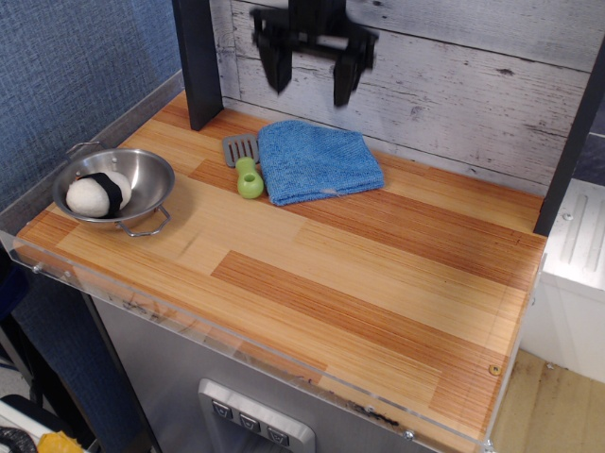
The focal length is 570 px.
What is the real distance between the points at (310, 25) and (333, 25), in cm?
2.0
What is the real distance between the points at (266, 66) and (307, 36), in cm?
5.1
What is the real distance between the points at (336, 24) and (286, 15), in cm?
3.9
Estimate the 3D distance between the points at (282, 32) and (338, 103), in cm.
7.1
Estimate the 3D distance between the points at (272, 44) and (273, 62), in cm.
1.5
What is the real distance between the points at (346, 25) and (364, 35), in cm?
1.8
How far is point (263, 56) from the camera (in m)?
0.451
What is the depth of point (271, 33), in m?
0.442
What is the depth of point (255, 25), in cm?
44.6
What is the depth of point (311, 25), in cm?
41.5
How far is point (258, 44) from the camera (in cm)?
45.7
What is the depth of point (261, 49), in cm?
44.7
